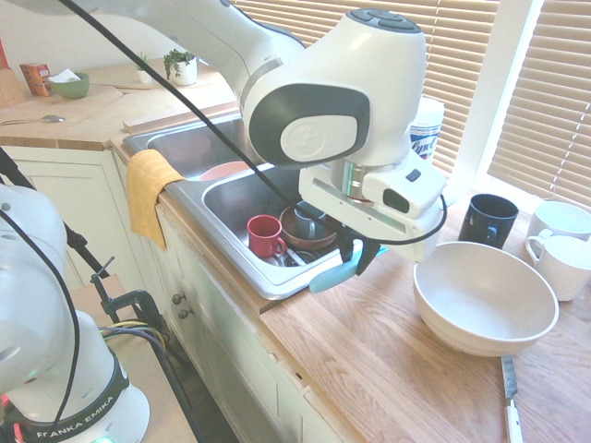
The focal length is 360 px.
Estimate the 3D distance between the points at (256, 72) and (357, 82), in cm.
9.6
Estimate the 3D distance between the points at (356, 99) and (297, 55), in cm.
6.6
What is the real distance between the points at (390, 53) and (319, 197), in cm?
22.6
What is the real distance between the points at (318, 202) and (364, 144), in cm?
17.1
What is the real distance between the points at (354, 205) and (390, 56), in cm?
19.2
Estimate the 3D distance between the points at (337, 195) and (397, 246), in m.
0.100
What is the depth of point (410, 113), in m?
0.347
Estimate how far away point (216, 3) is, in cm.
34.3
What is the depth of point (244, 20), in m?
0.367
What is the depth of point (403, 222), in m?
0.416
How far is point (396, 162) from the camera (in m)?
0.381
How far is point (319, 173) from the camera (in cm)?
47.1
